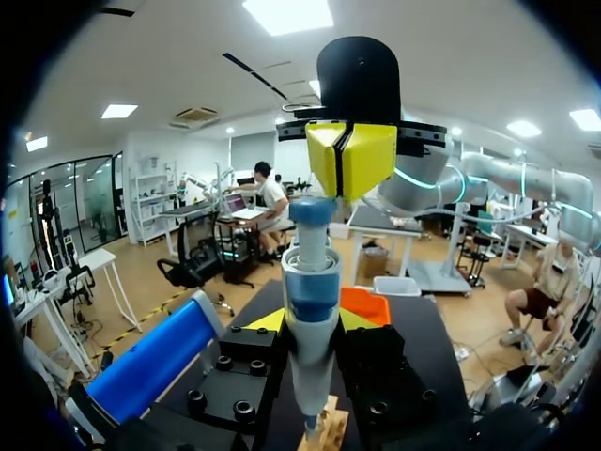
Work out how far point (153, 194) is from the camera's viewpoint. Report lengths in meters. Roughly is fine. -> 3.47 m or so.
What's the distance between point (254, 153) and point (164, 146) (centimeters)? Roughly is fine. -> Approximately 277 cm.
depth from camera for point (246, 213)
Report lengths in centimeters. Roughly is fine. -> Around 221 cm.
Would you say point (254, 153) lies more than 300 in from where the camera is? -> no
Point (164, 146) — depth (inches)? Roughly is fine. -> About 141 in from the camera.
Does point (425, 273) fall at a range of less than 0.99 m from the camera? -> no
